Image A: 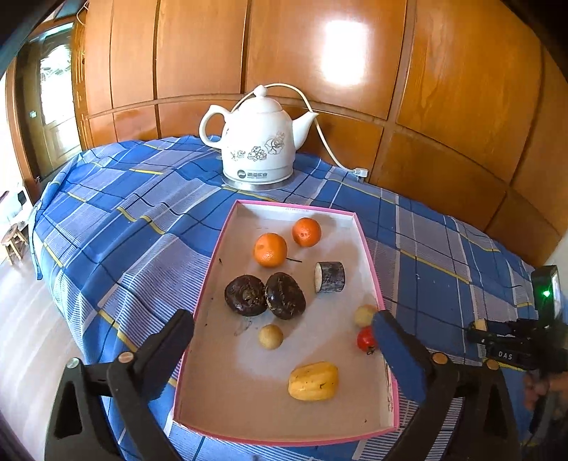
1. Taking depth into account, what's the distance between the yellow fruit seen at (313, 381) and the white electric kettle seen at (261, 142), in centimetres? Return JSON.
{"result_cm": 35.3}
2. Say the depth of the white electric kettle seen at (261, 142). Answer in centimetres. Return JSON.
{"result_cm": 34.5}
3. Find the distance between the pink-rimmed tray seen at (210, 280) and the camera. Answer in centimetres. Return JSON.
{"result_cm": 22.6}
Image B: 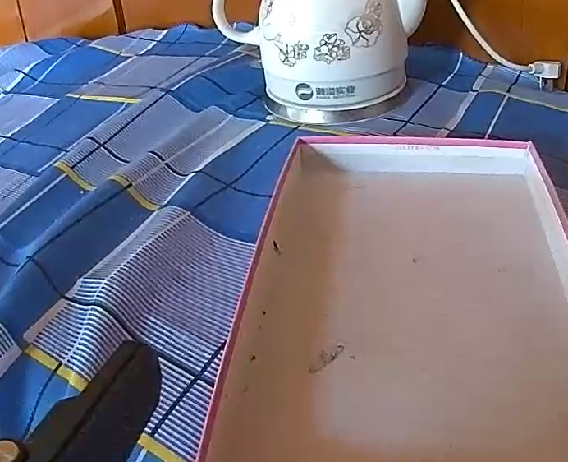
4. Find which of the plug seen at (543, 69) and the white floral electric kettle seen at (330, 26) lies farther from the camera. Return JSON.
{"result": "plug"}
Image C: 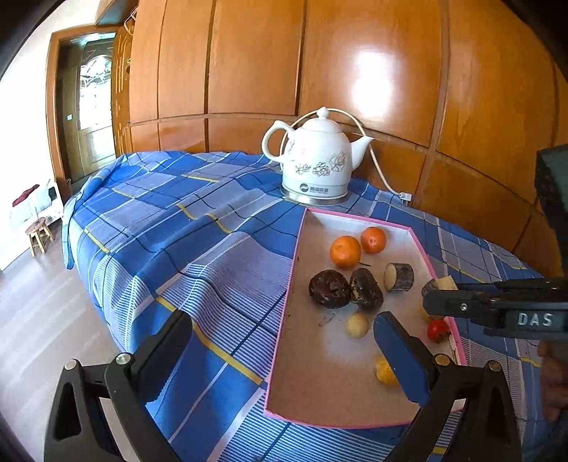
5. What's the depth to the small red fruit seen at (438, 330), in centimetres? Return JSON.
{"result_cm": 17.6}
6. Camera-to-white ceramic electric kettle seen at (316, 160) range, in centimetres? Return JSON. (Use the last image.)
{"result_cm": 38.5}
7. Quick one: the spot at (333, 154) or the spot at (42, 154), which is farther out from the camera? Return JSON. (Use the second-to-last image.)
{"result": "spot at (42, 154)"}
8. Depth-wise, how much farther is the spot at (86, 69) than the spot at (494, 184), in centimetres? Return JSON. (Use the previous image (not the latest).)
{"result_cm": 34.7}
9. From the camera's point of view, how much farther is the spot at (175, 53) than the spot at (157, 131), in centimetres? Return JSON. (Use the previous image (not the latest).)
{"result_cm": 22.2}
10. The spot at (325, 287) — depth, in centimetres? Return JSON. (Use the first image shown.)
{"result_cm": 23.0}
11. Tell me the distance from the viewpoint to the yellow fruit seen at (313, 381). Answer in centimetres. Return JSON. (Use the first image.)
{"result_cm": 15.1}
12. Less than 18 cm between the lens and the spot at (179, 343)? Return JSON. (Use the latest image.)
{"result": true}
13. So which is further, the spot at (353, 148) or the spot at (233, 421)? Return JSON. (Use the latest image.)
{"result": "spot at (353, 148)"}
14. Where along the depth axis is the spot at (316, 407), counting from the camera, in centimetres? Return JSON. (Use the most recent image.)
{"result_cm": 13.9}
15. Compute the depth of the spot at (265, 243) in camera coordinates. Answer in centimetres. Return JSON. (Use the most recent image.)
{"result_cm": 31.3}
